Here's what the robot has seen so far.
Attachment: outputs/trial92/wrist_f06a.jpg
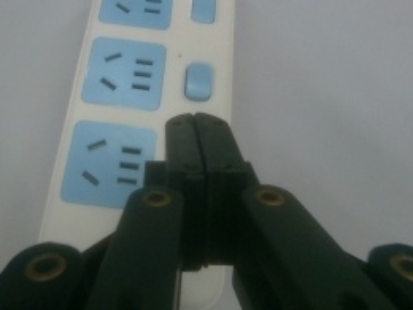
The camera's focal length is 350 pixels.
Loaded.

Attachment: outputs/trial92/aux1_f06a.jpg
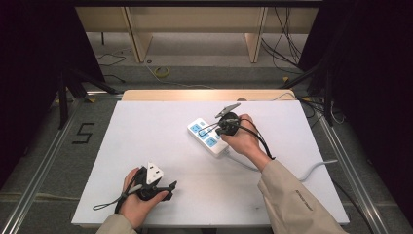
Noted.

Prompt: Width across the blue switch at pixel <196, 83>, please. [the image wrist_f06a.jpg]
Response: 1.2 centimetres

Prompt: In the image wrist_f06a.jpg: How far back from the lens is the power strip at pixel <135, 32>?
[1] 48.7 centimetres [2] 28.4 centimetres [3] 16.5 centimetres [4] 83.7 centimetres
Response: 3

